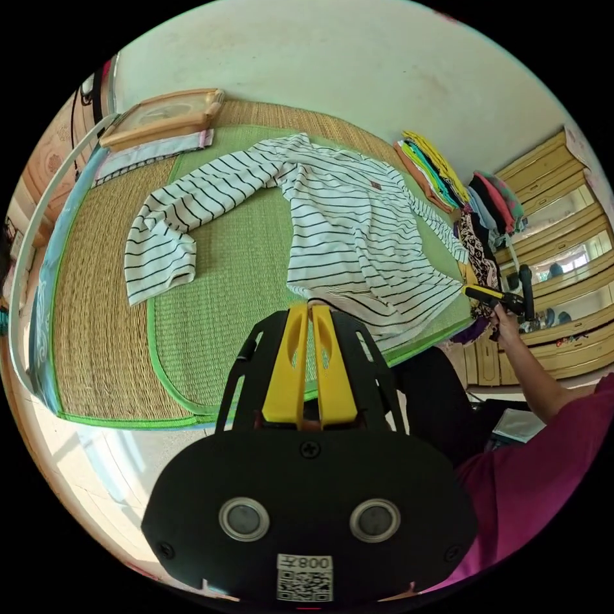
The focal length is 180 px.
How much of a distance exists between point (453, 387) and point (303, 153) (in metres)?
0.71

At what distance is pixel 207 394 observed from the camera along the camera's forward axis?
210 mm

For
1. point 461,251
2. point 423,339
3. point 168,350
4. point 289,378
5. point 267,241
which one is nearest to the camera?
point 289,378

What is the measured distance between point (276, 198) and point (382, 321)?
32.1cm

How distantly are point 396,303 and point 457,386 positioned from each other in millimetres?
276

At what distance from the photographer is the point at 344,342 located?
91mm

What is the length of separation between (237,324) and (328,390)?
21.2 centimetres

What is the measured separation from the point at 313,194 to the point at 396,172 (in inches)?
16.35

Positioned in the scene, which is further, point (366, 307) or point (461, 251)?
point (461, 251)

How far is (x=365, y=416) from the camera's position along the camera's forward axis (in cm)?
5.9

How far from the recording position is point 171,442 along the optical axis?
0.50 m

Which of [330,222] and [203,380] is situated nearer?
[203,380]

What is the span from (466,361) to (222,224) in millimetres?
2113

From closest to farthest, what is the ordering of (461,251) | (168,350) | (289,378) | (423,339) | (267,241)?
(289,378) < (168,350) < (267,241) < (423,339) < (461,251)

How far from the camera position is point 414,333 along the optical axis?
0.35 m

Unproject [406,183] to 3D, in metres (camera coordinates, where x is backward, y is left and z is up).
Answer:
(-0.581, -0.405, 0.512)

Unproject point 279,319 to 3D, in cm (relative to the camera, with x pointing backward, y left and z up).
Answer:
(-10.6, 1.6, -0.8)

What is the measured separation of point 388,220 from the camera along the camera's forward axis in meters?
0.44

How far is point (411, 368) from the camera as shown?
404 millimetres

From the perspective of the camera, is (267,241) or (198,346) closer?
(198,346)

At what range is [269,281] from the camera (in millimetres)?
287

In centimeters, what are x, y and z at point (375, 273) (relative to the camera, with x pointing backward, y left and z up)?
(-35.7, -14.1, 7.0)

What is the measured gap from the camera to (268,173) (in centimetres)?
30.5
